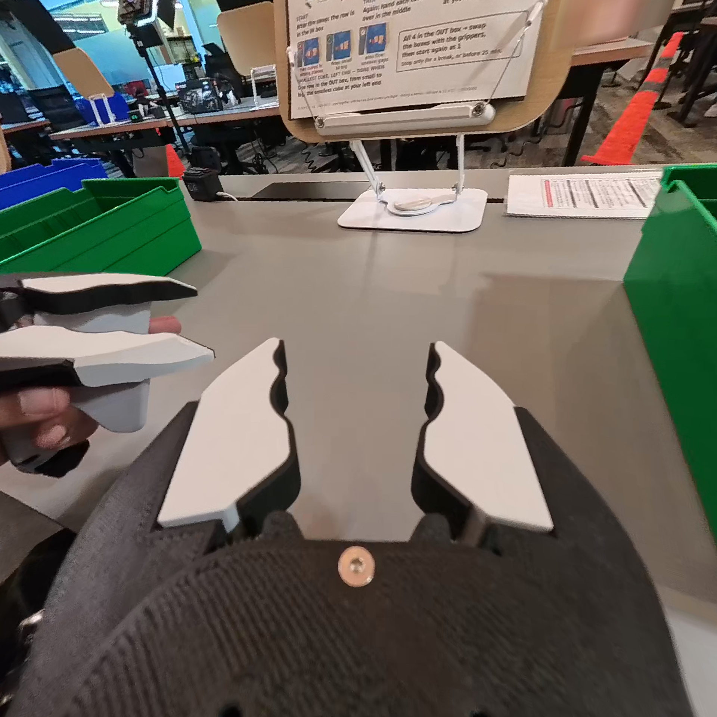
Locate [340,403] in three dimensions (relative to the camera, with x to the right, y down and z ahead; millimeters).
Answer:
(-15, 37, 250)

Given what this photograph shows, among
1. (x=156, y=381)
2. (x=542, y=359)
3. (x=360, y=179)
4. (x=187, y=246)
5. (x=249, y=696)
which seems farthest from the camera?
(x=360, y=179)

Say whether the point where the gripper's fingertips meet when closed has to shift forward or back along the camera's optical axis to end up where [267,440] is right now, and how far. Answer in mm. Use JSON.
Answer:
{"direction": "back", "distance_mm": 67}

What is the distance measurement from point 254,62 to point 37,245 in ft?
6.376

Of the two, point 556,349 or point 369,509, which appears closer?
point 369,509

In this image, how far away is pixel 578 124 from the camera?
1512mm

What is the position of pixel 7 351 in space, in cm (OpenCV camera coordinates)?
(-15.1, -0.3, 12.9)

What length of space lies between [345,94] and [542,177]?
0.384 metres

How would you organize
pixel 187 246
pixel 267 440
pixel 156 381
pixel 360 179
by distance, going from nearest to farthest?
1. pixel 267 440
2. pixel 156 381
3. pixel 187 246
4. pixel 360 179

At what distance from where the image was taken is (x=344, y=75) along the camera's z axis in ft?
1.182

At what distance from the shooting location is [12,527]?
0.772ft

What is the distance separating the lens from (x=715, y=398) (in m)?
0.167

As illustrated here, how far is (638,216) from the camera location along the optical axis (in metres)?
0.399

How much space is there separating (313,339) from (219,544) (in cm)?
25.6

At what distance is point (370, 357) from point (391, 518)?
13.9cm

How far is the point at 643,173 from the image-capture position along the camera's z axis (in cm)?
49.5

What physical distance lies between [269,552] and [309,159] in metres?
4.398

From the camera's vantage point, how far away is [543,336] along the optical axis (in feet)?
0.902

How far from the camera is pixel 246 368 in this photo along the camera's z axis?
4.17 inches

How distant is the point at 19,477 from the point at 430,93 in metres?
0.529

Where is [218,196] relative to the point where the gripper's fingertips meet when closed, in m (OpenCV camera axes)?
(-0.315, -0.356, 0.531)

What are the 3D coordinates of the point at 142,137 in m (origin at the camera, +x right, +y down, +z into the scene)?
(-1.470, -1.503, 2.047)

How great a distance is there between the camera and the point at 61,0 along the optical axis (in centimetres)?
440.2

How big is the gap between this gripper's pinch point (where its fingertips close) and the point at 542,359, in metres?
0.192

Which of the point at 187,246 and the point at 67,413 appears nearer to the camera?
the point at 67,413

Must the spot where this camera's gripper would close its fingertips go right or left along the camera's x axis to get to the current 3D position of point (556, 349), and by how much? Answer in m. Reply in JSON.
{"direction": "right", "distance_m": 0.173}

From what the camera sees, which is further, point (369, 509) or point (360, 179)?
point (360, 179)
